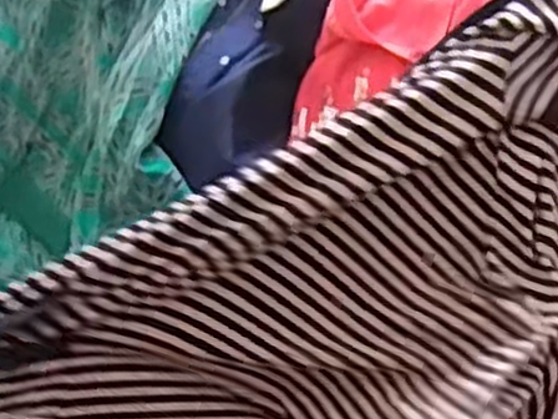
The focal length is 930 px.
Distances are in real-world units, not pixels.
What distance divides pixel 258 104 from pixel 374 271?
0.521 feet

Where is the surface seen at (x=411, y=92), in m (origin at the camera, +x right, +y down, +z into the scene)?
(0.084, -0.073, 0.589)

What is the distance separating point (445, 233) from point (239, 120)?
6.77 inches

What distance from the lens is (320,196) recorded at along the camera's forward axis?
1.901 feet

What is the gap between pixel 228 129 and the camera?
0.664m

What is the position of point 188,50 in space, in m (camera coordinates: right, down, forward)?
(-0.062, -0.111, 0.679)

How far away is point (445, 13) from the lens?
655mm

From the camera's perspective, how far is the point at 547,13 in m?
0.592

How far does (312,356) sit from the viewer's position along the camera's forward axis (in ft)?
1.987

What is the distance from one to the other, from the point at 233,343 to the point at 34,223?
223 mm

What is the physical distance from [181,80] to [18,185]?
0.156 metres

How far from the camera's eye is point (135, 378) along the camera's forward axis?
1.909 ft

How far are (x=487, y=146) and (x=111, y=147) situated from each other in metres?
0.269

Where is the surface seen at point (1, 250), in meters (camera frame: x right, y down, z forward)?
(-0.206, 0.032, 0.717)

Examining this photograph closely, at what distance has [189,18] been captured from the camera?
2.269 feet

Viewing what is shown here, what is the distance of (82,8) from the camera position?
28.50 inches

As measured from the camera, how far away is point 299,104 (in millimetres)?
686
